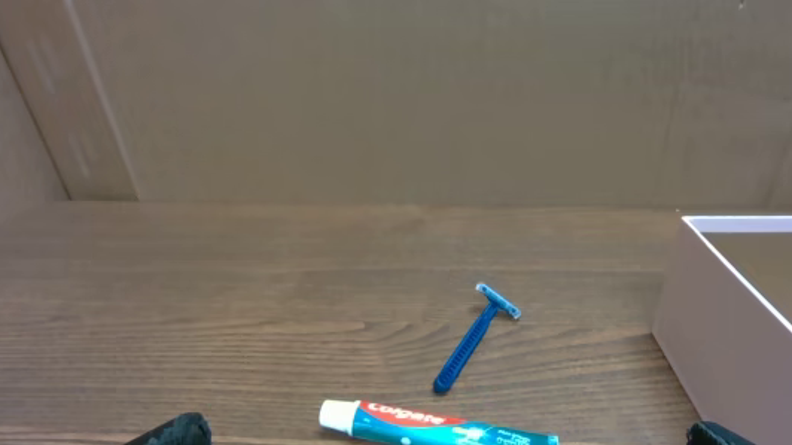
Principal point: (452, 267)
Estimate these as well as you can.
What translation, in millimetres, carries the fingertip point onto the tube? Express it along the camera axes: x right, y down, z forward.

(12, 66, 184)

